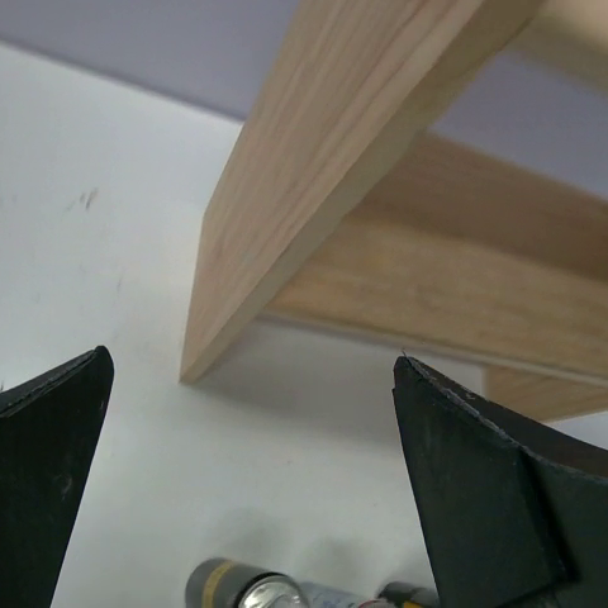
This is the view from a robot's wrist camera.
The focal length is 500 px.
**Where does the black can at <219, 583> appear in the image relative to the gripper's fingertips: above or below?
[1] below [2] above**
[1]

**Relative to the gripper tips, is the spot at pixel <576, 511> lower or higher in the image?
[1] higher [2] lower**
[2]

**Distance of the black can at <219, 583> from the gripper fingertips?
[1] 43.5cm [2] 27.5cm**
[2]

